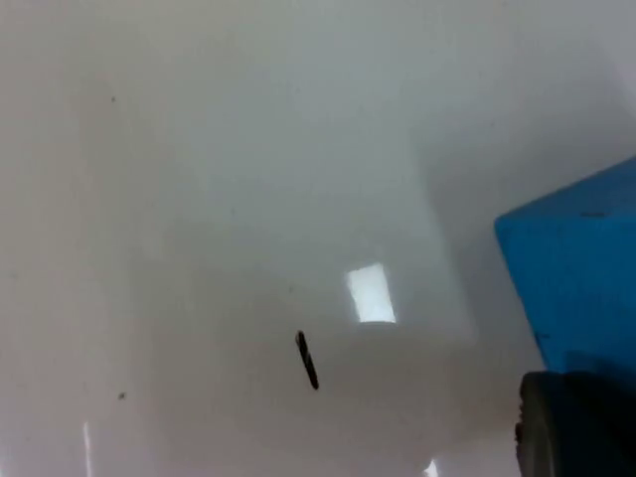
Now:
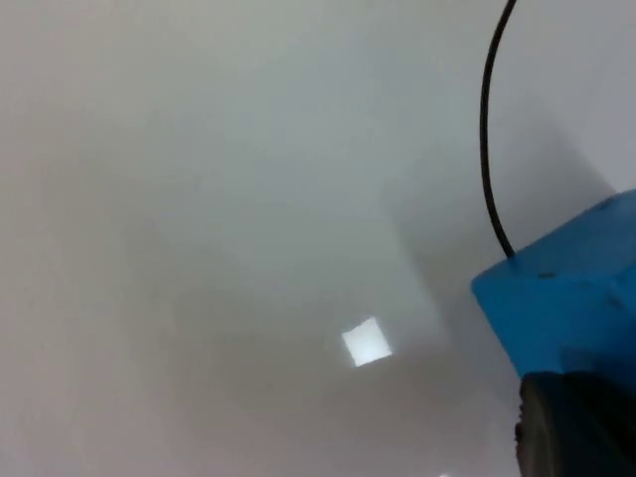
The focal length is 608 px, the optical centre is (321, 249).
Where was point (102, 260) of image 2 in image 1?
[347, 32]
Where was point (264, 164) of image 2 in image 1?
out of view
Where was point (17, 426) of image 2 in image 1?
[251, 182]
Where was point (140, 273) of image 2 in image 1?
[381, 53]
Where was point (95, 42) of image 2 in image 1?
out of view
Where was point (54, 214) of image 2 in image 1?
out of view
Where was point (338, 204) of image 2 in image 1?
[575, 22]
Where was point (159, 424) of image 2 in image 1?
[381, 208]
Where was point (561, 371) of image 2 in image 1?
on the gripper
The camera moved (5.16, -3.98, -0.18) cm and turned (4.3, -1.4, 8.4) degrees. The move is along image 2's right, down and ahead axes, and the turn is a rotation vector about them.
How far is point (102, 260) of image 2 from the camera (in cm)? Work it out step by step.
In image 1: (347, 32)
Lens distortion: small
Without the rotation = (347, 32) rotated by (-4.3, 1.4, -8.4) degrees = (333, 79)
Disparity in x = 333 − 102 = 231 px
Pixels from centre = 333 − 321 = 12 px
Depth = (focal length × move right − pixels from centre × move ahead) ÷ disparity = (608 × 5.16 − 12 × (-0.18)) ÷ 231 = (3137.28 − (-2.16)) ÷ 231 = 3139.44 ÷ 231 = 13.6 cm
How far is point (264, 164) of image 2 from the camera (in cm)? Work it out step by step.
In image 1: out of view, so can't triangulate
Depth by eye ≈ 14.7 cm
